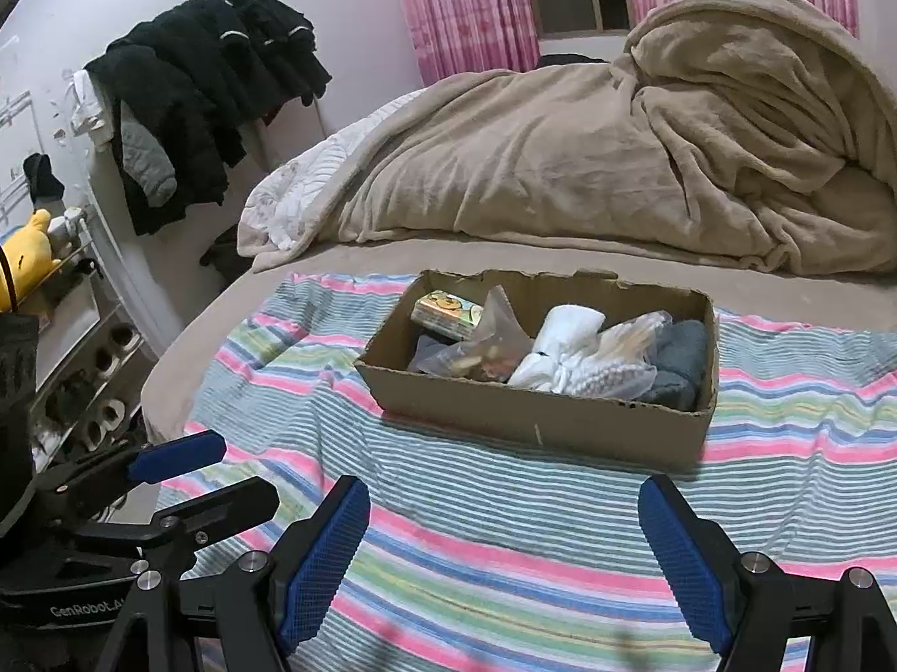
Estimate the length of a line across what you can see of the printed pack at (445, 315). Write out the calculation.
Actual size ≈ 3.7 cm
Edges: (438, 332), (454, 295)
Size in the image = √((454 - 438)² + (332 - 295)²) = 40 px
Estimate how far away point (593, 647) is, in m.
0.201
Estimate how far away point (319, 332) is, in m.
0.483
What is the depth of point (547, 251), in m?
0.545
